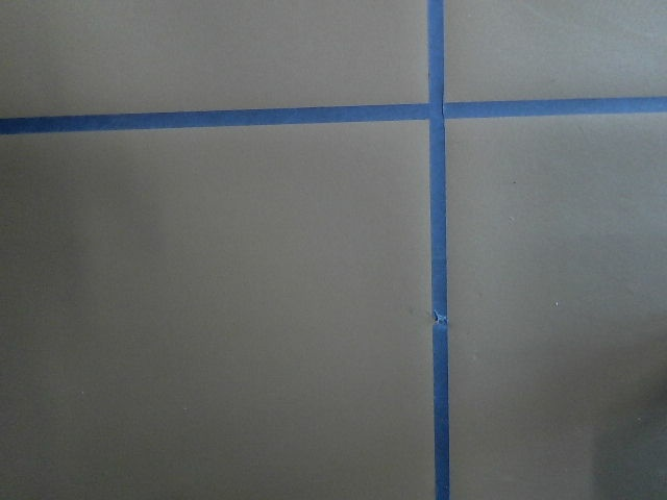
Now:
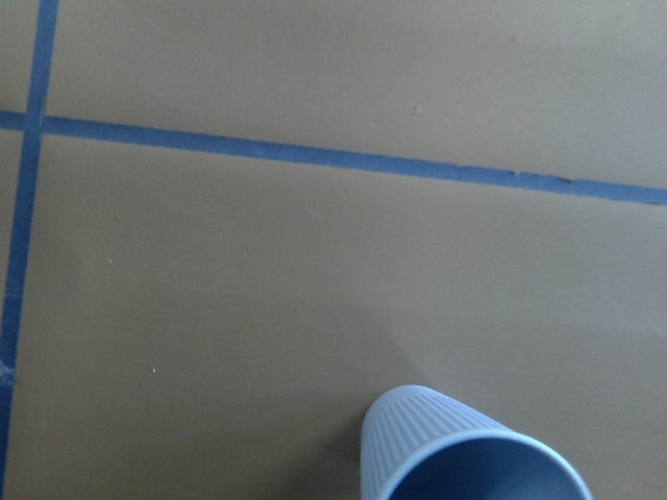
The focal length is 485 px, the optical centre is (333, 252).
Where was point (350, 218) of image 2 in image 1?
out of view
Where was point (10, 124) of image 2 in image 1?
[417, 114]
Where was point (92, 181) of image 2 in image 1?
[490, 154]
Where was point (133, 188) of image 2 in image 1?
[525, 154]
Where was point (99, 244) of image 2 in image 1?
[502, 205]
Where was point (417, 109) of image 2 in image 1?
out of view
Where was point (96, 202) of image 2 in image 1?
[495, 171]
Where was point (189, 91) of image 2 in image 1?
[562, 63]
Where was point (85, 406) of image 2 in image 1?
[506, 338]
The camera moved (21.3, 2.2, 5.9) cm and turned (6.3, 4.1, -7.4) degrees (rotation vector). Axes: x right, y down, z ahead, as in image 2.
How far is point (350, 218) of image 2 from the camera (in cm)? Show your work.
Match in image 1: out of view, so can't triangulate
Depth: about 27.1 cm
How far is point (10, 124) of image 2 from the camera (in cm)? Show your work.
Match in image 1: (417, 114)
Lens distortion: small
With the camera's turn undone = (417, 114) rotated by (-6.3, -4.1, 7.4) degrees = (393, 180)
Disparity in x = 393 - 10 = 383 px
Pixels from centre = 393 - 333 = 60 px
Depth = (focal length * move right - pixels from centre * move ahead) / disparity = (485 * 21.3 - 60 * 5.9) / 383 = (10330.5 - 354) / 383 = 9976.5 / 383 = 26.0 cm
